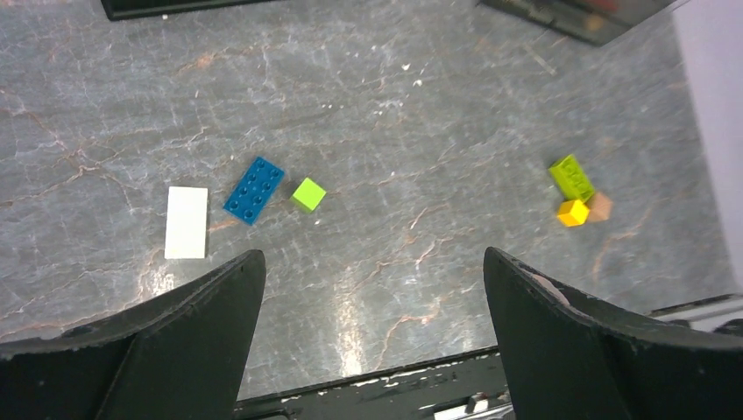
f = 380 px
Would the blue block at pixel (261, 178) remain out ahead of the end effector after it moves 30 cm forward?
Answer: Nope.
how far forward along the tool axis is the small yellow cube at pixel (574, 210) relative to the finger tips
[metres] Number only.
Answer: 0.238
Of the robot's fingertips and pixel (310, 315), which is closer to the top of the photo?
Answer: The robot's fingertips.
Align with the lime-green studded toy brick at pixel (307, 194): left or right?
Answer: left
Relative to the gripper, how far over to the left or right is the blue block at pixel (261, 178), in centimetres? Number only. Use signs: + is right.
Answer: -11.1
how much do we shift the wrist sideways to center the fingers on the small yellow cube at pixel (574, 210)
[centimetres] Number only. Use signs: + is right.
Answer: 26.6
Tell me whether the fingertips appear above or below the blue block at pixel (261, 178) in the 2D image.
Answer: Below.
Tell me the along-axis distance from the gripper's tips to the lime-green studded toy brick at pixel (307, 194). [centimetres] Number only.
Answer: 16.9
